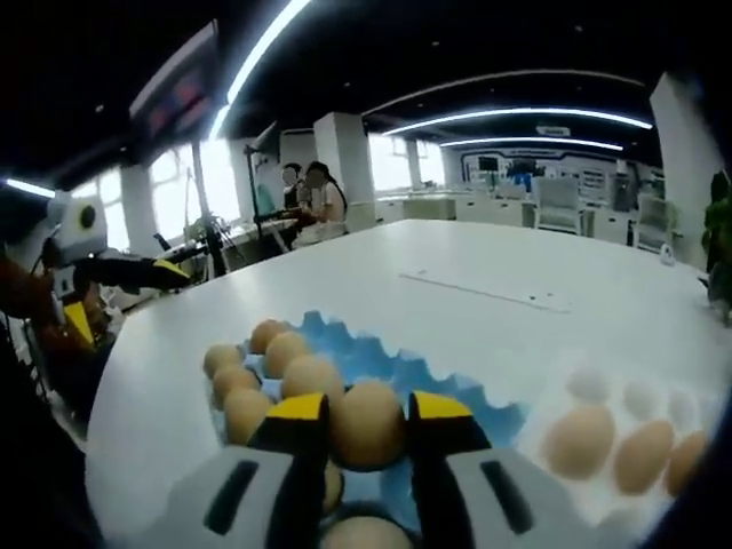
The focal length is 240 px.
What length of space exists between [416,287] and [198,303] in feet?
1.501

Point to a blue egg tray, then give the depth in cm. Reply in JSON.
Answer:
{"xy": [452, 383], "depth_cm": 14.4}

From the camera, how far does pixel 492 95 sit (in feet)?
9.445

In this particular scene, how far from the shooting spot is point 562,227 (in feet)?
5.450

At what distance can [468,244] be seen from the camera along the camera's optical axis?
57.3 centimetres

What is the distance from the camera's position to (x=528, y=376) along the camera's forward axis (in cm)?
16.3

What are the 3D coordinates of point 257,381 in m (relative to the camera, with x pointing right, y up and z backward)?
(-0.080, -0.071, -0.149)

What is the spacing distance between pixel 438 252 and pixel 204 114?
78.5 cm

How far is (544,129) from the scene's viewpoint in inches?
146.87

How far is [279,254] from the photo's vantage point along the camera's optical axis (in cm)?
214.7

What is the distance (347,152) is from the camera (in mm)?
3846

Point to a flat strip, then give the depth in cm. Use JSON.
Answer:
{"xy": [486, 291], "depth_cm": 32.4}

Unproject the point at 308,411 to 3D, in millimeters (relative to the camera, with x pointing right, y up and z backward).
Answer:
(-24, -50, -83)

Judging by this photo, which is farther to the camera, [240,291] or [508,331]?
[240,291]

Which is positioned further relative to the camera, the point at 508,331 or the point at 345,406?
the point at 508,331

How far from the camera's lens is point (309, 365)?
143 mm

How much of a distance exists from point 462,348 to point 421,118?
5690mm

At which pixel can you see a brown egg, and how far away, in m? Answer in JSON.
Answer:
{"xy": [368, 426], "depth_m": 0.087}

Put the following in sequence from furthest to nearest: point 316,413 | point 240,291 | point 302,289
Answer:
point 240,291 → point 302,289 → point 316,413

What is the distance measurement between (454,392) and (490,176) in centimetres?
589.0

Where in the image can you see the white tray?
(595,400)
